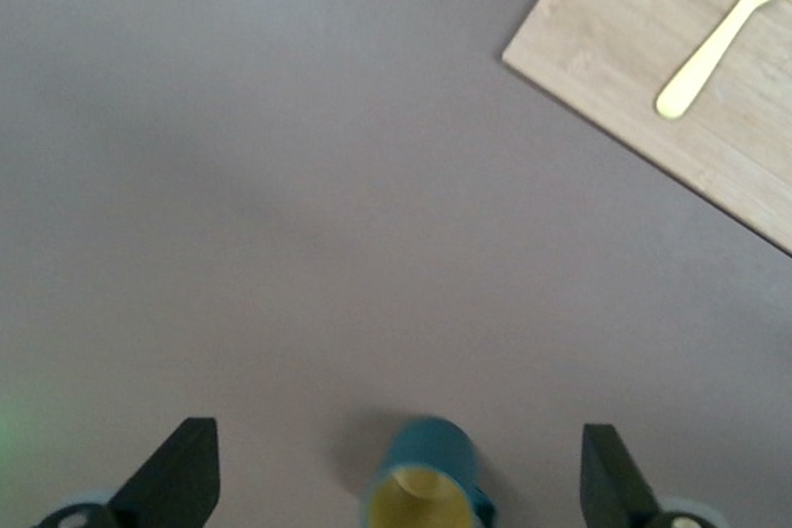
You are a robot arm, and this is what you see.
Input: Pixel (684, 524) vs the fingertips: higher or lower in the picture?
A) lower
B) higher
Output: A)
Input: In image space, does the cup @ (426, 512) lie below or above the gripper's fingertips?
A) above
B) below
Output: B)
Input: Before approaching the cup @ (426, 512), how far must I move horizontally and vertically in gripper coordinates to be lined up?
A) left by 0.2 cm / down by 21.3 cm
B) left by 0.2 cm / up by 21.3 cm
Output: A)
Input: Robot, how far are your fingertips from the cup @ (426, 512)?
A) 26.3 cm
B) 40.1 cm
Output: B)
